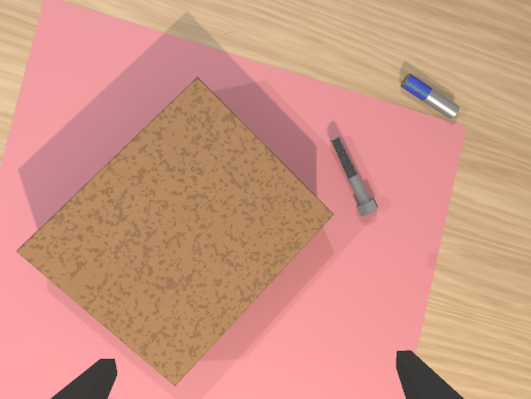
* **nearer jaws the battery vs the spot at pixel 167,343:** the spot at pixel 167,343
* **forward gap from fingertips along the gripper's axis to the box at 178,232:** 0.107 meters
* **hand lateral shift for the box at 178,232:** 0.049 meters left
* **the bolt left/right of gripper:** right
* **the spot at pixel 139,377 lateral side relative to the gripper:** left
